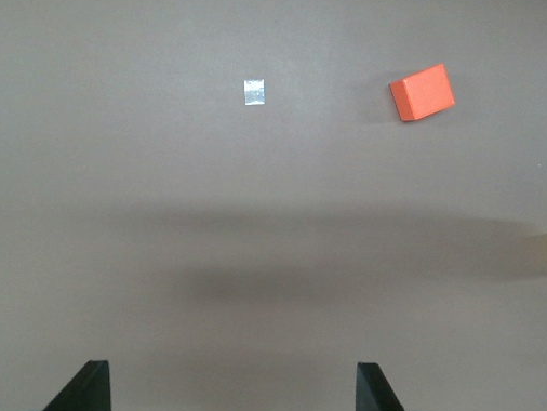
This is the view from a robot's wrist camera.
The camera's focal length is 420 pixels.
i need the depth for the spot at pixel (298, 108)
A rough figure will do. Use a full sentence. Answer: In this image, the depth of the spot at pixel (298, 108) is roughly 53 cm.
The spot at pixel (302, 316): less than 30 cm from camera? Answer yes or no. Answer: no
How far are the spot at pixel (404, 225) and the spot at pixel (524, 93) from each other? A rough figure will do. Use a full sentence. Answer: The 3D distance between the spot at pixel (404, 225) and the spot at pixel (524, 93) comes to 22 cm.
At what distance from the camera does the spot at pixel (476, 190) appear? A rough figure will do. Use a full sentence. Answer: Seen from the camera, the spot at pixel (476, 190) lies at a depth of 55 cm.
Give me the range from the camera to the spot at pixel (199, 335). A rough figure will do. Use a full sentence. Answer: Looking through the camera, the spot at pixel (199, 335) is about 57 cm away.
